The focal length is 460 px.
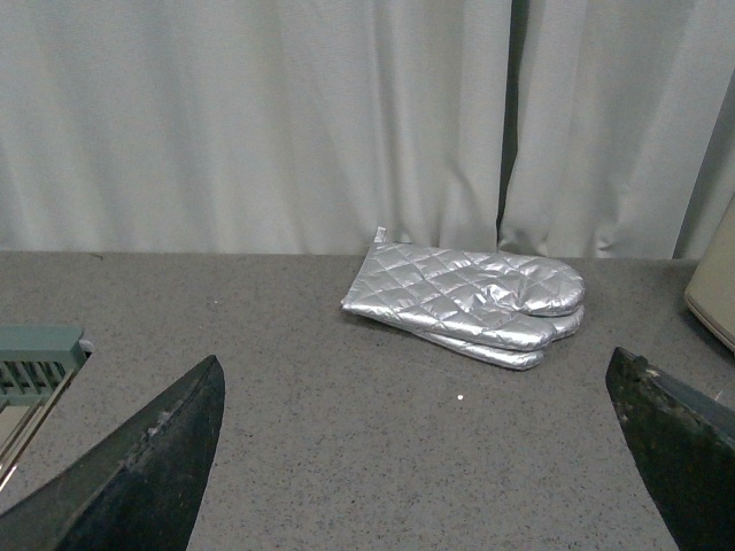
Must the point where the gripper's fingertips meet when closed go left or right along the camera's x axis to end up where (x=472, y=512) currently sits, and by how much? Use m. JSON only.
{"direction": "right", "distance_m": 0.068}

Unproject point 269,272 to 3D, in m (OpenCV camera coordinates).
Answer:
(-0.129, -0.013, 0.607)

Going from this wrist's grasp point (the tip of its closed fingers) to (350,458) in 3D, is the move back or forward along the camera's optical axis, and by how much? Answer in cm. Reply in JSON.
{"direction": "forward", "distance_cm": 27.2}

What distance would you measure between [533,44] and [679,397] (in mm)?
509

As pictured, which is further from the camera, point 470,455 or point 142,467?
point 470,455

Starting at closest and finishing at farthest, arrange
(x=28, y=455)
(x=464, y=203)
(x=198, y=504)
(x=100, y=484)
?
(x=100, y=484) → (x=198, y=504) → (x=28, y=455) → (x=464, y=203)

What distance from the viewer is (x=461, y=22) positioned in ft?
1.607

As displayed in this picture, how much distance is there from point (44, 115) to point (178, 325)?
0.298 m

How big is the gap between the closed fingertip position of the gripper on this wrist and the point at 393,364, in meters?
0.374

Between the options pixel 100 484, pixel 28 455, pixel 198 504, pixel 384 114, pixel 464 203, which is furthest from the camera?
pixel 464 203

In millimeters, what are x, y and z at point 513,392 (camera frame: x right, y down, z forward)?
(142, 106, 442)

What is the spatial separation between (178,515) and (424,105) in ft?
1.738

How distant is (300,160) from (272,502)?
0.390 m

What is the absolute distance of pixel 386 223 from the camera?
62.0cm

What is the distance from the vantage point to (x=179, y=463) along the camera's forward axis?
7.9cm

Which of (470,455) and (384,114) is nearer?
(470,455)

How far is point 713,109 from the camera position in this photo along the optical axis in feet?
1.762

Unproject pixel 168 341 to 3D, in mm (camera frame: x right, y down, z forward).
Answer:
(-213, 64, 490)

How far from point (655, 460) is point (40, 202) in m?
0.719

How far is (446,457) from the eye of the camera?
37.8 cm

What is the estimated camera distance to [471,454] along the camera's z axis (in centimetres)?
38.1

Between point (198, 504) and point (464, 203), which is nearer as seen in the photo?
point (198, 504)

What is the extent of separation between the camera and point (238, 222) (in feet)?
2.025

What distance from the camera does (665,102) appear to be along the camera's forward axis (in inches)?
20.95

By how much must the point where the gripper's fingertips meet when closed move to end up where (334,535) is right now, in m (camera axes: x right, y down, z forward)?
(-0.033, 0.160, 0.220)

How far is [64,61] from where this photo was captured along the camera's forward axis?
0.503 m

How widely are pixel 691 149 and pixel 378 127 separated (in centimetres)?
39.3
